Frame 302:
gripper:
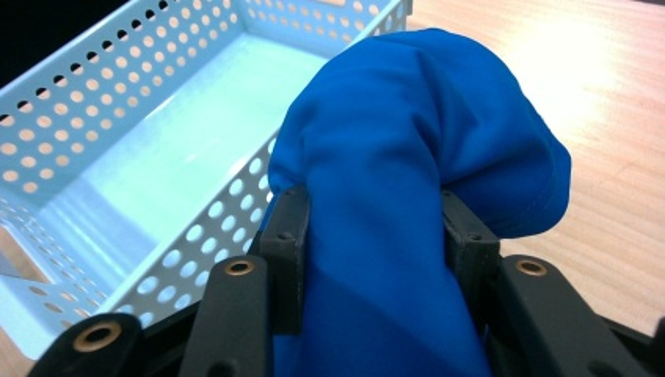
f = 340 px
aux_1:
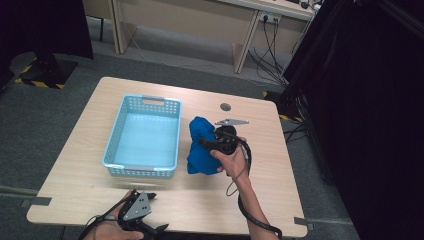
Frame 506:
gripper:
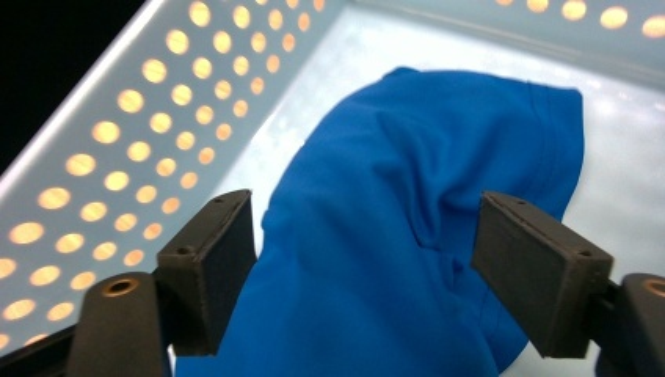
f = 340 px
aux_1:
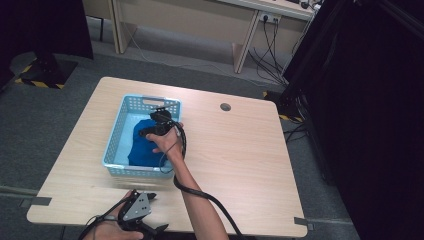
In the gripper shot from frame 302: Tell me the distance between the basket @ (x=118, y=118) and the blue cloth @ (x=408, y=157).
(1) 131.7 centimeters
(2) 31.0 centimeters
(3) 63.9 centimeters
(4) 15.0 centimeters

2

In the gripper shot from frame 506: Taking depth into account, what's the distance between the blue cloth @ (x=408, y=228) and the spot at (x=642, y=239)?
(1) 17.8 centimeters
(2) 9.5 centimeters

2

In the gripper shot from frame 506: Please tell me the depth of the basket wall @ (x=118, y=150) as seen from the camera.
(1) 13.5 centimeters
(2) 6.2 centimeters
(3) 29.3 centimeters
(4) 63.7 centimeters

1

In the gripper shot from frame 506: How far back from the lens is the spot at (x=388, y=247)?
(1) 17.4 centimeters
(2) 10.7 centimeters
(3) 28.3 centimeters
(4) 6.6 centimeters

2

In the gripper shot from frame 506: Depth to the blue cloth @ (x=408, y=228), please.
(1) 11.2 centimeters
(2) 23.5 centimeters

1

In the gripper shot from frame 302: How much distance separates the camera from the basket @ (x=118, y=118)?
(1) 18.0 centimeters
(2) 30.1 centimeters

2

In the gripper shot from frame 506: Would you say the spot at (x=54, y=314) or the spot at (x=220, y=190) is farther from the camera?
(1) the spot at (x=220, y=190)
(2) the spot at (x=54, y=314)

1

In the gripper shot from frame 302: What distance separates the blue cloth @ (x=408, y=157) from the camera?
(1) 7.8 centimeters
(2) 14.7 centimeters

1

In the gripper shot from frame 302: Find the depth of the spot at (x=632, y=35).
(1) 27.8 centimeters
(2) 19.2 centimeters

1

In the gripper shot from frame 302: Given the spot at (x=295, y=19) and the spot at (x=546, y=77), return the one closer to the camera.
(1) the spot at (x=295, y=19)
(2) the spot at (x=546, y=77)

2

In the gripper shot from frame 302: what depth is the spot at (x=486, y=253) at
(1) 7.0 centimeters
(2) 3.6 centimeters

1

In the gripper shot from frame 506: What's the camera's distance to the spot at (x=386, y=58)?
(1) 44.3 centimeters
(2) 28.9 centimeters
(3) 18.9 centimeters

3

